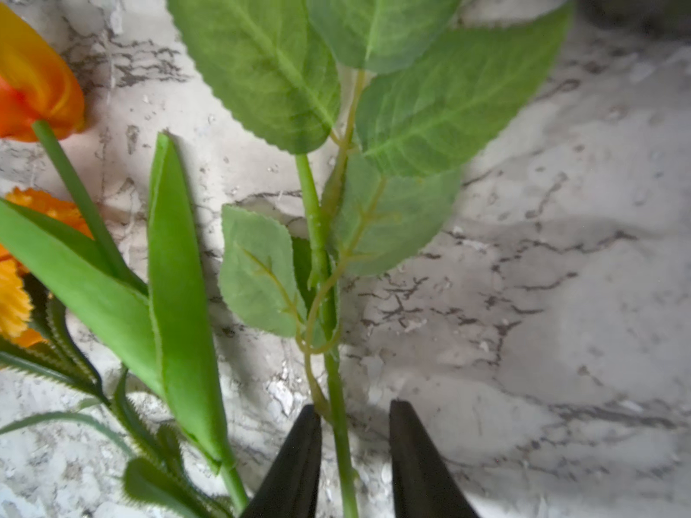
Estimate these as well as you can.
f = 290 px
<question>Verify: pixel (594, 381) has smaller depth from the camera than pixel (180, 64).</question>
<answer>yep</answer>
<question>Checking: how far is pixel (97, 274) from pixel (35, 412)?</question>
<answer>about 10.8 cm</answer>
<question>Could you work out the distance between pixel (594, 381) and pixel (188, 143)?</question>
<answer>about 15.1 cm</answer>
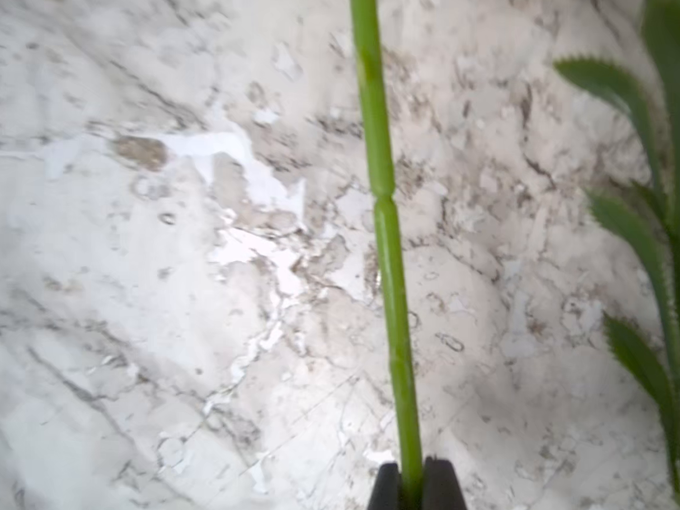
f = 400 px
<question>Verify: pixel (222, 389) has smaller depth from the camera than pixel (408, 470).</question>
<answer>nope</answer>
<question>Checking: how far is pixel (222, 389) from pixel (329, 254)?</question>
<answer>about 5.7 cm</answer>
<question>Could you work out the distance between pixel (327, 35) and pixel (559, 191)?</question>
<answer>about 7.5 cm</answer>
